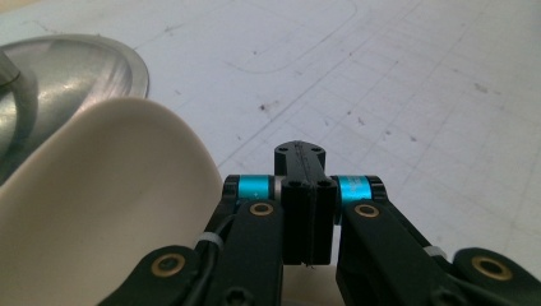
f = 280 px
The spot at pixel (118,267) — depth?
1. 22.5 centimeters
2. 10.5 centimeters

2

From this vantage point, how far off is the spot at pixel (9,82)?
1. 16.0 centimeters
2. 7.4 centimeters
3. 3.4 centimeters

1

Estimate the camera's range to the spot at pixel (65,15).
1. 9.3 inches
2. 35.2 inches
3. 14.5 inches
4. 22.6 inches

1

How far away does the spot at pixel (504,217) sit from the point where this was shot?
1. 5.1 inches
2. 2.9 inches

1

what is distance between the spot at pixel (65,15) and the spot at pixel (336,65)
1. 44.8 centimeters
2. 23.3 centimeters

2

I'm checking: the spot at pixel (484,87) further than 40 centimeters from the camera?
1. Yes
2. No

2

